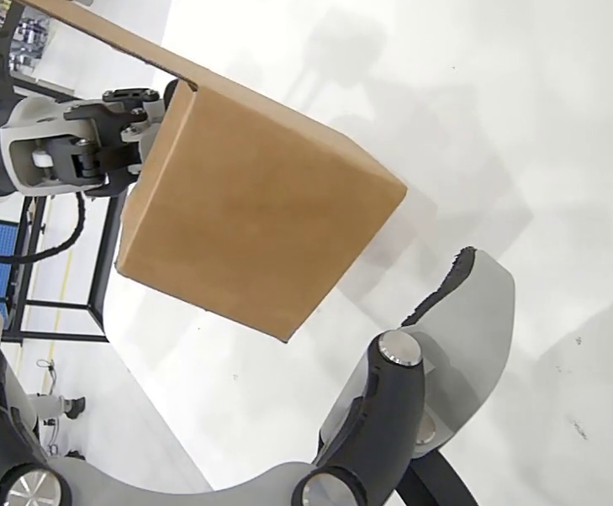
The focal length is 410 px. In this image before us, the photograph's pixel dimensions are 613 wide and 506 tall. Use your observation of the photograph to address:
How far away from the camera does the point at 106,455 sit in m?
2.230

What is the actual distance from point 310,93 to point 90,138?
0.543 feet

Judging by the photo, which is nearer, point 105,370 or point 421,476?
point 421,476

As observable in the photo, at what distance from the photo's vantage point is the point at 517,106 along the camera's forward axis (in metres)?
0.192

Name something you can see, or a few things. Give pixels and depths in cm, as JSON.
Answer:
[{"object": "white table", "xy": [525, 4], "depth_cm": 19.2}, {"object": "brown carton", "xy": [257, 213], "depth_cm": 15.3}]

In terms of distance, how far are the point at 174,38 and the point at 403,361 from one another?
20.40 inches

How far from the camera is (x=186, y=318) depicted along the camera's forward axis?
370 mm

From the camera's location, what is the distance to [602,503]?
15.6cm

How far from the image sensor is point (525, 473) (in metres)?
0.174

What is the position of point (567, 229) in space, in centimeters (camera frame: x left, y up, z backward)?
(-9.7, 0.9, -17.5)

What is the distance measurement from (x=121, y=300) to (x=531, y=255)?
1.493 ft

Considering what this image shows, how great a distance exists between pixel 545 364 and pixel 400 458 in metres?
0.123

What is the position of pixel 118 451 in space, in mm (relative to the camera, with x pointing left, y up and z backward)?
(1024, -1105, -2098)

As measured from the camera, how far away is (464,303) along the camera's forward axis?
3.99 inches

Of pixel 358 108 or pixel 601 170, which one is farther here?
pixel 358 108

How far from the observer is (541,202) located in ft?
0.597

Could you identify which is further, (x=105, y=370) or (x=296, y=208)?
(x=105, y=370)

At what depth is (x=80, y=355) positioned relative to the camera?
274.4cm
